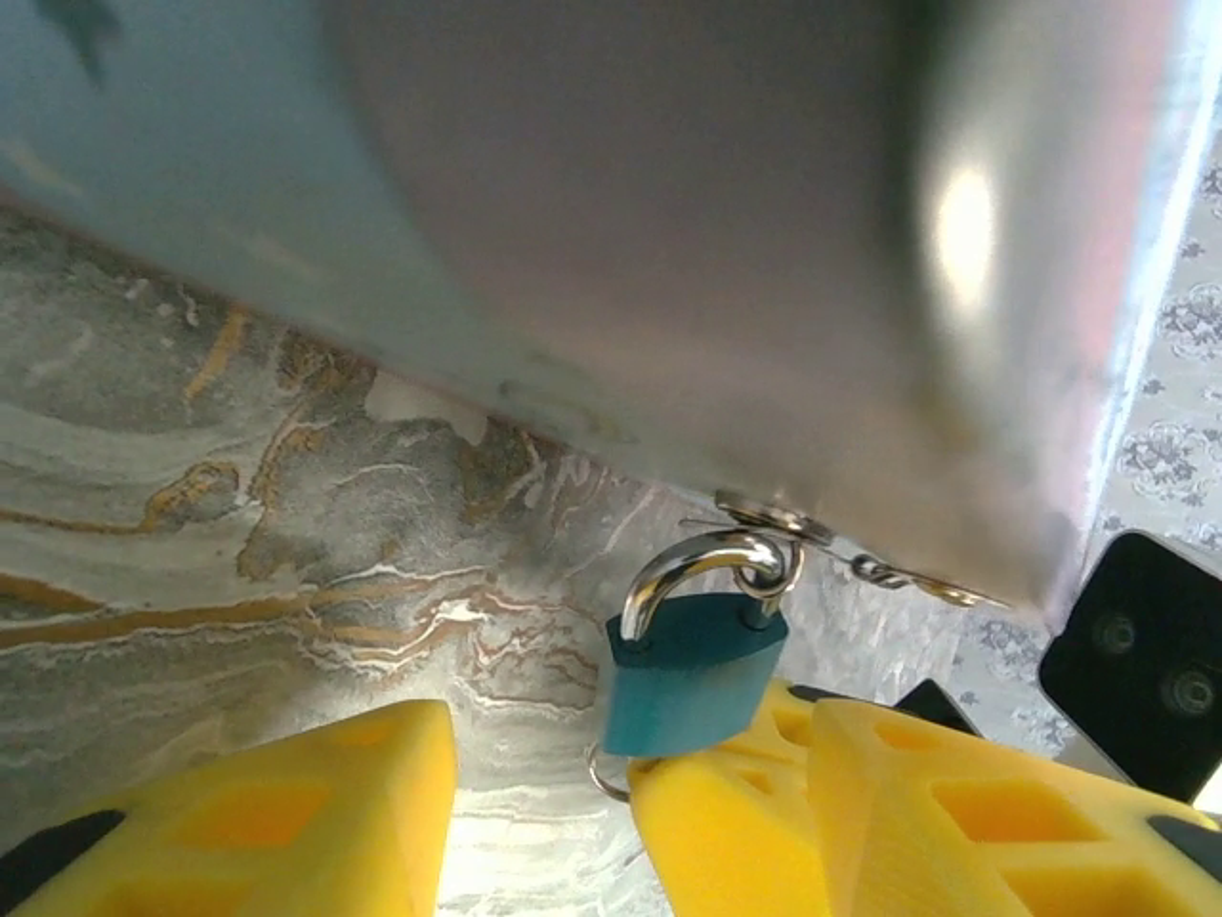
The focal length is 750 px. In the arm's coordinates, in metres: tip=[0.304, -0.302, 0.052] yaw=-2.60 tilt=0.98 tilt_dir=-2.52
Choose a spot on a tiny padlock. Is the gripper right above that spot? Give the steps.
Tiny padlock: at (694, 677)
Going straight down, the gripper lands at: (433, 645)
Offset right in the picture ≈ 0.017 m
Offset up in the picture ≈ -0.001 m
Picture right, in the arm's axes = (cos(yaw), sin(yaw)) = (cos(-2.60), sin(-2.60)) = (-0.857, -0.516)
Picture up, in the arm's axes = (-sin(yaw), cos(yaw)) = (0.516, -0.857)
Move = offset right × picture right + offset up × picture up = 0.017 × (-0.857, -0.516) + (-0.001) × (0.516, -0.857) = (-0.015, -0.008) m
New position = tip + move = (0.304, -0.302) + (-0.015, -0.008) = (0.289, -0.310) m
Distance to move = √((-0.015)² + (-0.008)²) = 0.017 m
Lined up (within 0.02 m)? 0.017 < 0.02, so yes
